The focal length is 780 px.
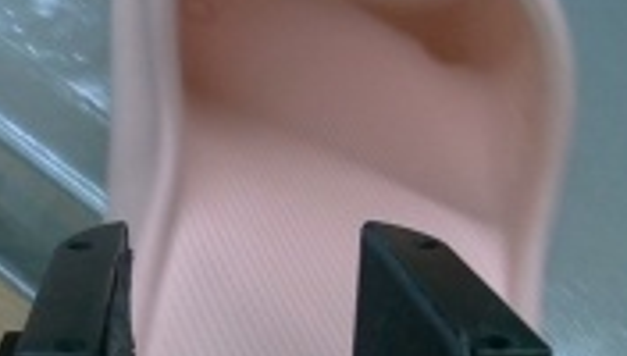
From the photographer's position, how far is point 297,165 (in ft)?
0.663

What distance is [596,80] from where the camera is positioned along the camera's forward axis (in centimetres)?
23.5

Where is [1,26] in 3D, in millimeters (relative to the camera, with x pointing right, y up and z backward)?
(-85, 42, -203)

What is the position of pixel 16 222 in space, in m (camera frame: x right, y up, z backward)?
(-0.149, -0.022, -0.370)

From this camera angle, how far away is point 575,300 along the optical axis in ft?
0.666

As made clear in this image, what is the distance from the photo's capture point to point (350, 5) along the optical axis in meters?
0.215

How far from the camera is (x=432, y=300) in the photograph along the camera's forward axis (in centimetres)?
8.6

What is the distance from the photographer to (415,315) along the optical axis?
87 mm

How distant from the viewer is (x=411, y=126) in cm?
21.1

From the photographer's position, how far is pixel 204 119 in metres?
0.201

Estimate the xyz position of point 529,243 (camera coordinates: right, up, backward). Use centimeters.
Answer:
(5.2, -1.7, -20.4)

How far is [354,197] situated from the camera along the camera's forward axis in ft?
0.661
